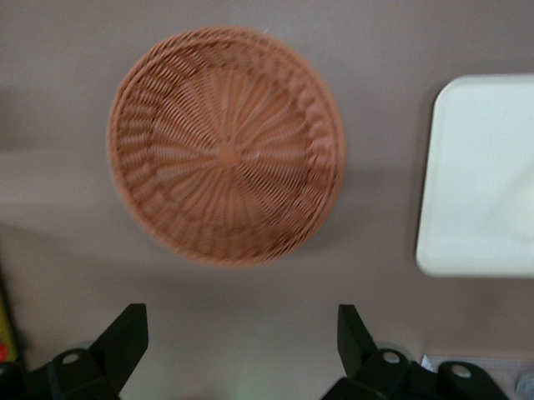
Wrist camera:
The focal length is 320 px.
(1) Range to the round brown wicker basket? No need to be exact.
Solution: Along the camera's viewing axis, the round brown wicker basket is 17 inches out.
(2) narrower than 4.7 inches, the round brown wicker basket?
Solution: No.
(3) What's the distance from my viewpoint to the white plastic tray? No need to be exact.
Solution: The range from the camera to the white plastic tray is 18 inches.
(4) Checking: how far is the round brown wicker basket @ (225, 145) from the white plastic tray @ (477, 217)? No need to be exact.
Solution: The actual distance between the round brown wicker basket @ (225, 145) and the white plastic tray @ (477, 217) is close to 14 inches.
